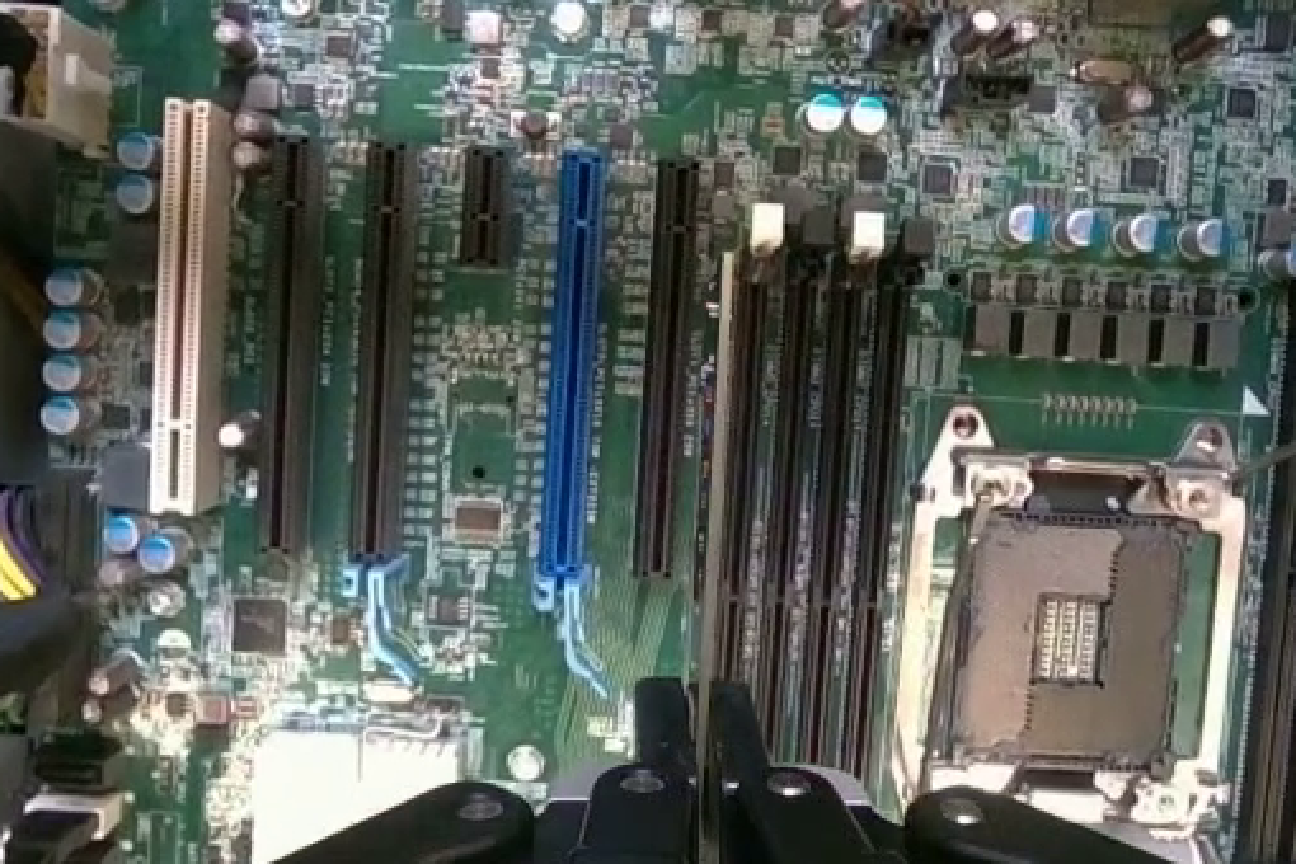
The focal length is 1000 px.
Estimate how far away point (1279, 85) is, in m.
0.219
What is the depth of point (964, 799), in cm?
10.5
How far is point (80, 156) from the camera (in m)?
0.216
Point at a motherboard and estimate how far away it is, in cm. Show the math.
Pixel: (542, 334)
Opposite edges: (49, 432), (1276, 410)
Apparent span = √((1276 - 49)² + (432 - 410)²) = 1227 px
Physical span ≈ 26.9 cm
Distance = focal length · physical span / apparent span = 1000 · 26.9 / 1227 = 21.9 cm
